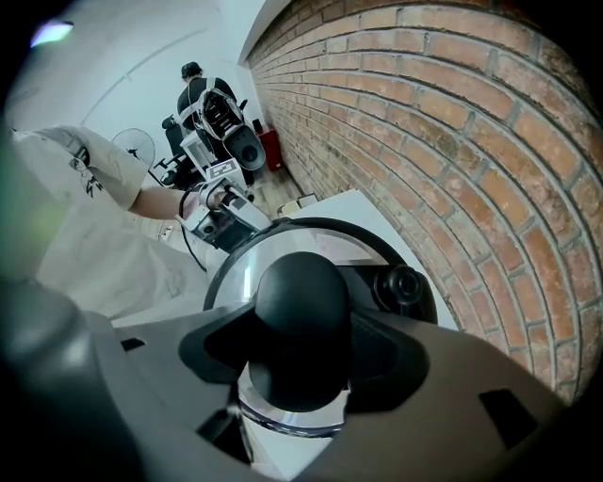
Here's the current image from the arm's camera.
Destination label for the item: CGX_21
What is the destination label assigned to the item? CGX_21
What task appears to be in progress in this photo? Handling a round object with a gripper
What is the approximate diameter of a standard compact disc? A standard compact disc is approximately 12 centimetres in diameter.
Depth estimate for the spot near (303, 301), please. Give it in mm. 89 millimetres
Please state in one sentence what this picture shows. The picture shows a wide-angle gripper view of a round, shiny object with a dark rim, with people and a wall in the surrounding room.
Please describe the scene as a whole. A gripper is positioned over a round, shiny object on a white surface beside a brick wall. A person in a light-coloured shirt stands to the left with a handheld device, and another person wearing dark clothing and a cap is in the background with their back to the camera. A fan is also visible behind them.
